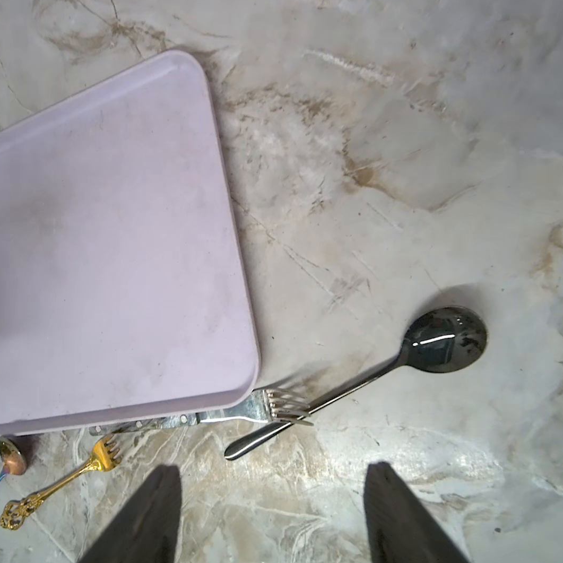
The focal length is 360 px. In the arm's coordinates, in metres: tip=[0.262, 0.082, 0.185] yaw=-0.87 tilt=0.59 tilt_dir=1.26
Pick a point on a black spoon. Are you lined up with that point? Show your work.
Black spoon: at (356, 384)
Going straight down, the gripper lands at: (355, 360)
Gap right in the picture: about 0.001 m
Gap up in the picture: about -0.016 m
Picture right, in the arm's axes = (cos(yaw), sin(yaw)) = (cos(-0.87), sin(-0.87)) = (0.645, -0.764)
Picture up, in the arm's axes = (-sin(yaw), cos(yaw)) = (0.764, 0.645)
Move = gap right * picture right + gap up * picture up = 0.001 * (0.645, -0.764) + (-0.016) * (0.764, 0.645) = (-0.012, -0.011) m
Goal = tip + move = (0.262, 0.082) + (-0.012, -0.011) = (0.250, 0.071) m
Distance to move = sqrt((-0.012)^2 + (-0.011)^2) = 0.016 m
Lined up (within 0.02 m)? 0.016 < 0.02, so yes
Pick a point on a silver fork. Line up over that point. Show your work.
Silver fork: at (269, 406)
Going straight down, the gripper lands at: (355, 360)
Gap right in the picture: about -0.066 m
Gap up in the picture: about -0.037 m
Picture right, in the arm's axes = (cos(yaw), sin(yaw)) = (cos(-0.87), sin(-0.87)) = (0.645, -0.764)
Picture up, in the arm's axes = (-sin(yaw), cos(yaw)) = (0.764, 0.645)
Move = gap right * picture right + gap up * picture up = -0.066 * (0.645, -0.764) + (-0.037) * (0.764, 0.645) = (-0.071, 0.027) m
Goal = tip + move = (0.262, 0.082) + (-0.071, 0.027) = (0.191, 0.109) m
Distance to move = sqrt((-0.071)^2 + 0.027^2) = 0.076 m
Lined up before the move (within 0.02 m)? 0.076 >= 0.02, so no
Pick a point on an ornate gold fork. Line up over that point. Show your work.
Ornate gold fork: at (62, 483)
Going straight down, the gripper lands at: (355, 360)
Gap right in the picture: about -0.273 m
Gap up in the picture: about -0.125 m
Picture right, in the arm's axes = (cos(yaw), sin(yaw)) = (cos(-0.87), sin(-0.87)) = (0.645, -0.764)
Picture up, in the arm's axes = (-sin(yaw), cos(yaw)) = (0.764, 0.645)
Move = gap right * picture right + gap up * picture up = -0.273 * (0.645, -0.764) + (-0.125) * (0.764, 0.645) = (-0.272, 0.128) m
Goal = tip + move = (0.262, 0.082) + (-0.272, 0.128) = (-0.010, 0.210) m
Distance to move = sqrt((-0.272)^2 + 0.128^2) = 0.301 m
Lined up before the move (within 0.02 m)? 0.301 >= 0.02, so no
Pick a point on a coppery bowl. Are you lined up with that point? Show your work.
Coppery bowl: at (15, 459)
Going straight down, the gripper lands at: (355, 360)
Gap right in the picture: about -0.326 m
Gap up in the picture: about -0.109 m
Picture right, in the arm's axes = (cos(yaw), sin(yaw)) = (cos(-0.87), sin(-0.87)) = (0.645, -0.764)
Picture up, in the arm's axes = (-sin(yaw), cos(yaw)) = (0.764, 0.645)
Move = gap right * picture right + gap up * picture up = -0.326 * (0.645, -0.764) + (-0.109) * (0.764, 0.645) = (-0.294, 0.179) m
Goal = tip + move = (0.262, 0.082) + (-0.294, 0.179) = (-0.032, 0.261) m
Distance to move = sqrt((-0.294)^2 + 0.179^2) = 0.344 m
Lined up (within 0.02 m)? 0.344 >= 0.02, so no
